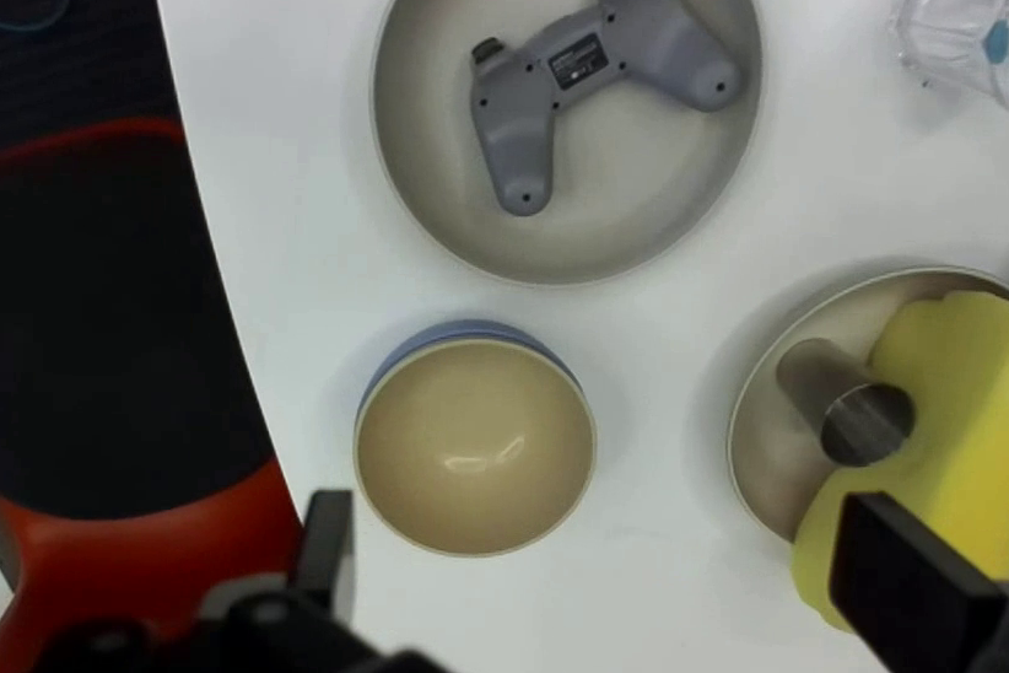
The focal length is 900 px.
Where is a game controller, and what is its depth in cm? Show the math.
Pixel: (636, 38)
Edge pixels: (480, 143), (697, 21)
Size in pixels = sqrt((697 - 480)^2 + (143 - 21)^2) = 249 px
Real size ≈ 13.3 cm
Depth = focal length * real size / size in pixels = 900 * 13.3 / 249 = 48.1 cm
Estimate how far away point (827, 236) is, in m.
0.593
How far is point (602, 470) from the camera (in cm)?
67.2
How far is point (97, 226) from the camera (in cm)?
90.1
